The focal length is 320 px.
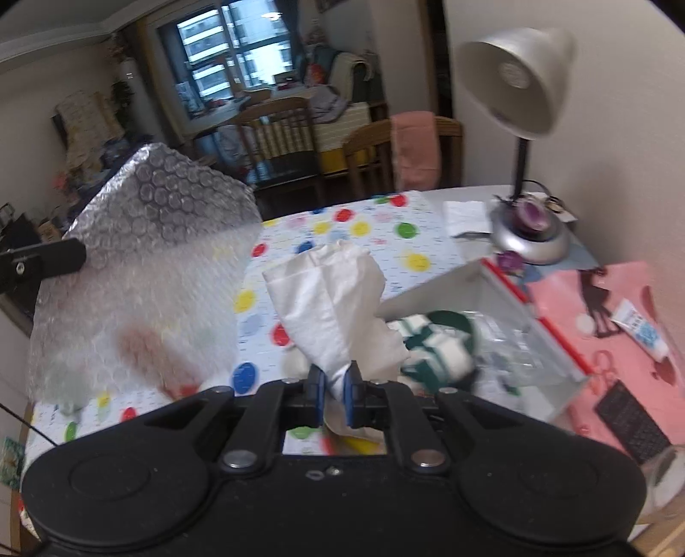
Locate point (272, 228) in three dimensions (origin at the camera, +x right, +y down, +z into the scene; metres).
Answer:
(-0.142, -0.138, 0.686)

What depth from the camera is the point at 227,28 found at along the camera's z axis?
3.166 meters

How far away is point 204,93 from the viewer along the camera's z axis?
382.3cm

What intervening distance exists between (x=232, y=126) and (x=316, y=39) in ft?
7.971

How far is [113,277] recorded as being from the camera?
0.460 feet

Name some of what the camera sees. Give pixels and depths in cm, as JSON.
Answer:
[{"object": "box", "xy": [433, 291], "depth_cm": 37.8}]

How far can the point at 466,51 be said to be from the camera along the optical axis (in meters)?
0.258

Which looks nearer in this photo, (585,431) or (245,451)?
(245,451)

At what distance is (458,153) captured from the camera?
1016mm

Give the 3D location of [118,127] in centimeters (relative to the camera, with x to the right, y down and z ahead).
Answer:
(-284.5, -213.1, 302.5)

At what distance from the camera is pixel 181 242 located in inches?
6.75

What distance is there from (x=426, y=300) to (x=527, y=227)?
0.257 metres

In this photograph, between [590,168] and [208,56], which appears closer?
[590,168]

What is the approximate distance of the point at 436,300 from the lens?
1.283 feet

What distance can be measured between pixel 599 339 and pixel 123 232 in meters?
0.552

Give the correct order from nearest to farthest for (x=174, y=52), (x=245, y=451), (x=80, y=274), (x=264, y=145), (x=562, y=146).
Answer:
(x=245, y=451)
(x=80, y=274)
(x=562, y=146)
(x=264, y=145)
(x=174, y=52)

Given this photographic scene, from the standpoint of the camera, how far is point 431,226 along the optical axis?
587 mm

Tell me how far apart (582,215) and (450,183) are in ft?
2.155
